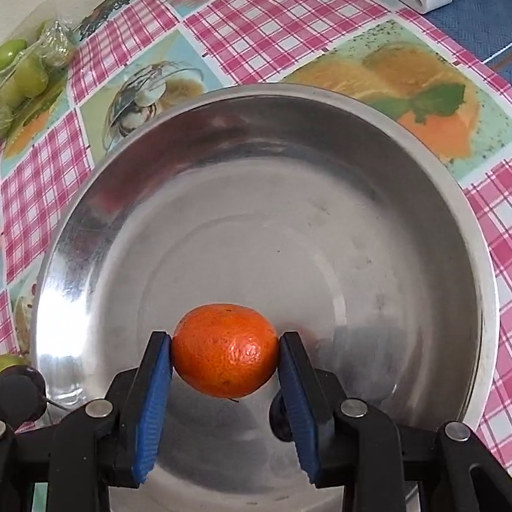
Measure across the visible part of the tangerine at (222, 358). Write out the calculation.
True span ≈ 3.3 cm
Opposite edges: (215, 397), (233, 304)
Span in the image = √((233 − 215)² + (397 − 304)²) = 95 px
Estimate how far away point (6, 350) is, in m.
0.25
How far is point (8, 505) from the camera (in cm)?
4.9
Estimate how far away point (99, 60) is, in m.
0.30
